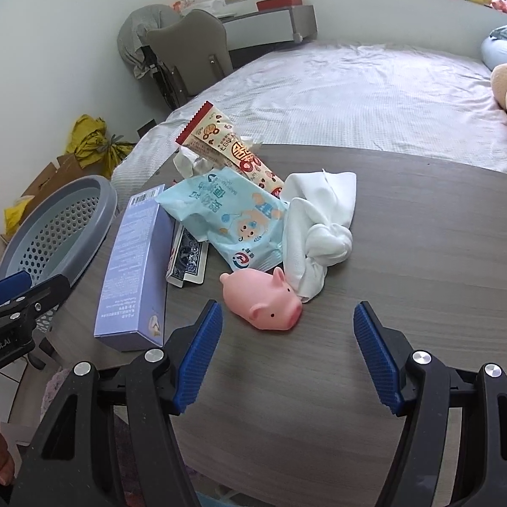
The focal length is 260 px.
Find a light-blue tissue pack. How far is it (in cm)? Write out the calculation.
Location: (223, 208)
Endpoints: (209, 240), (256, 185)
Apparent span = sqrt((256 - 209)^2 + (240 - 185)^2) = 72 px
True span: about 5.2 cm
Depth = focal length * true span / apparent span = 260 * 5.2 / 72 = 18.8 cm
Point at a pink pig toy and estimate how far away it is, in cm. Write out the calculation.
Location: (263, 298)
Endpoints: (224, 300), (299, 298)
Apparent span = sqrt((299 - 224)^2 + (300 - 298)^2) = 75 px
True span: about 4.4 cm
Depth = focal length * true span / apparent span = 260 * 4.4 / 75 = 15.3 cm
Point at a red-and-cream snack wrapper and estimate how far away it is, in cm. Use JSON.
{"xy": [208, 134], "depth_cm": 19.9}
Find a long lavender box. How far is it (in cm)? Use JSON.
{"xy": [131, 314], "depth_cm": 13.9}
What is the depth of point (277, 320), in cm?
13.9
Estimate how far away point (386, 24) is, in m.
1.076
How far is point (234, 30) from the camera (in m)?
1.047
